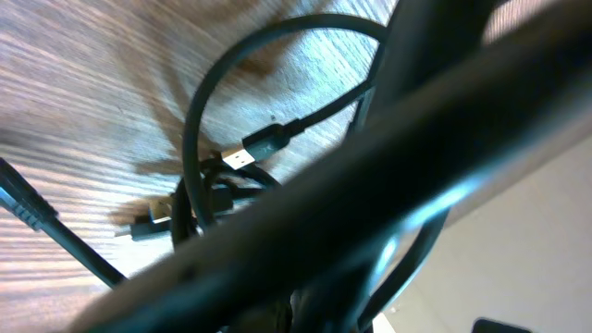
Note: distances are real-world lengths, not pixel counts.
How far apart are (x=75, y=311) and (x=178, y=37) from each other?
0.251 m

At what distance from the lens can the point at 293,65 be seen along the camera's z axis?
0.483ft

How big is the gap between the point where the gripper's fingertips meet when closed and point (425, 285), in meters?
0.883

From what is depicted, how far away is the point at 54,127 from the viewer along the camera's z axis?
117mm

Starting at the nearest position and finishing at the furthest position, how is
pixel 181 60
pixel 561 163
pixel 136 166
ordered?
pixel 181 60 → pixel 136 166 → pixel 561 163

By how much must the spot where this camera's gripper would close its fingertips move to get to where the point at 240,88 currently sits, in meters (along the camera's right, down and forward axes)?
(-0.026, -0.072, 0.048)

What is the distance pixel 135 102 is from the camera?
125 millimetres

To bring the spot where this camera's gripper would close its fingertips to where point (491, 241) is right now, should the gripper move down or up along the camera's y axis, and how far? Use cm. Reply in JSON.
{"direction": "down", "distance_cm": 16.1}

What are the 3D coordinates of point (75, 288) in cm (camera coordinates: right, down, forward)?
(-16.1, 8.7, 21.5)

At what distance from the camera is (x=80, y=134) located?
0.125 meters

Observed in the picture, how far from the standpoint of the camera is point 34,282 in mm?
189

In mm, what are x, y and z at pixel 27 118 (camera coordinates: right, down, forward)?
(-100, -18, 110)

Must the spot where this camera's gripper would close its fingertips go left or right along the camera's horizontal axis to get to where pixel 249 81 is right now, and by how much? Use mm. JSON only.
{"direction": "left", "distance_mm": 22}

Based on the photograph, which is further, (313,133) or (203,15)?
(313,133)

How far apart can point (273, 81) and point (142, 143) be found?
2.75 inches

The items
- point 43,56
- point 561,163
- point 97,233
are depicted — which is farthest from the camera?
point 561,163

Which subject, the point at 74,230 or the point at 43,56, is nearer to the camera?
the point at 43,56

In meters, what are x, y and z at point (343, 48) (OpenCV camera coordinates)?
(0.024, -0.061, 0.153)

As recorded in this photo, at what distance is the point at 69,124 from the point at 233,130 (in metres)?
0.072

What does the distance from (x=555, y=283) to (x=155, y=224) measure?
886mm

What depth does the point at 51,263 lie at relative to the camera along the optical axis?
0.597ft

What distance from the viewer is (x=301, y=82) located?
6.22 inches

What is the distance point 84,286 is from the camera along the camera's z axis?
0.220m

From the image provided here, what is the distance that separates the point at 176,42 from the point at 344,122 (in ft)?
0.403

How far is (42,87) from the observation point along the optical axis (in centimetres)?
10.4

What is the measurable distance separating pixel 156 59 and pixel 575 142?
92.6cm

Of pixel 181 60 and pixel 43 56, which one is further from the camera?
pixel 181 60
